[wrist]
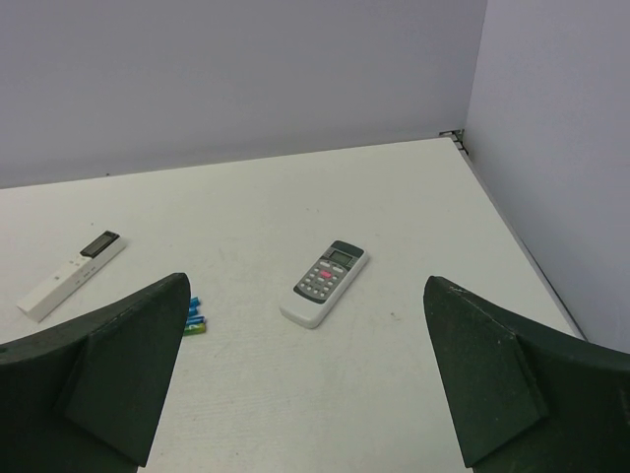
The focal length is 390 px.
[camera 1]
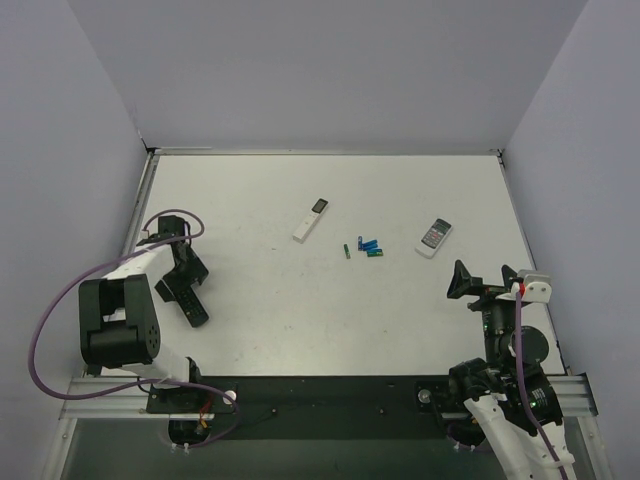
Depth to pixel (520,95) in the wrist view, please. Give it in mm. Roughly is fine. 536 mm
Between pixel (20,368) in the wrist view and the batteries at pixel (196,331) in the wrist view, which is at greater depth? the batteries at pixel (196,331) in the wrist view
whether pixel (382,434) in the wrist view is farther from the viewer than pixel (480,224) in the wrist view no
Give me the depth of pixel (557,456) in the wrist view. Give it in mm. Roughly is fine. 72 mm
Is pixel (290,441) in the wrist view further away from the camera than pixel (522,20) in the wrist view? no
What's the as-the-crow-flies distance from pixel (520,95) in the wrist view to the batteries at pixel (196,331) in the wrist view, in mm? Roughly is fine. 532 mm
